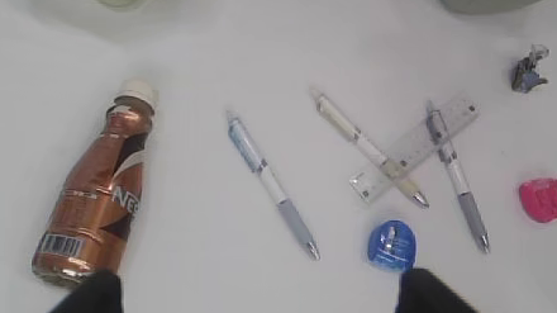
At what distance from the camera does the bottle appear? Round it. Approximately 17 inches.
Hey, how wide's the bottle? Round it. Approximately 2 inches.
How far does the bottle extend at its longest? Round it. Approximately 6 inches.
